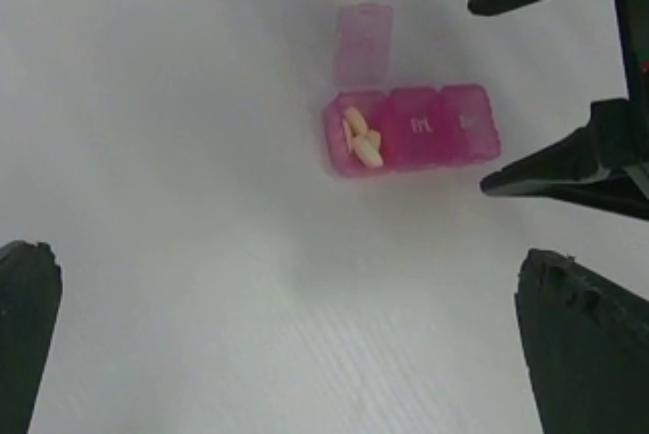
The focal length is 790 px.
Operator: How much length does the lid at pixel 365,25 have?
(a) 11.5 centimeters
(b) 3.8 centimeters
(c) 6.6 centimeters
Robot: (b) 3.8 centimeters
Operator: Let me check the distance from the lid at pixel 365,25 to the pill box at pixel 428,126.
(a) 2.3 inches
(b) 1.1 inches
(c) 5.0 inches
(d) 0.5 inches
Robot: (a) 2.3 inches
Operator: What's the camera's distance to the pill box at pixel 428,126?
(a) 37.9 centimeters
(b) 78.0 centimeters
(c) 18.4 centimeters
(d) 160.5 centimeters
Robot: (a) 37.9 centimeters
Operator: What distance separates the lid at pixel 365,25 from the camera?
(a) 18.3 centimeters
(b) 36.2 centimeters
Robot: (b) 36.2 centimeters
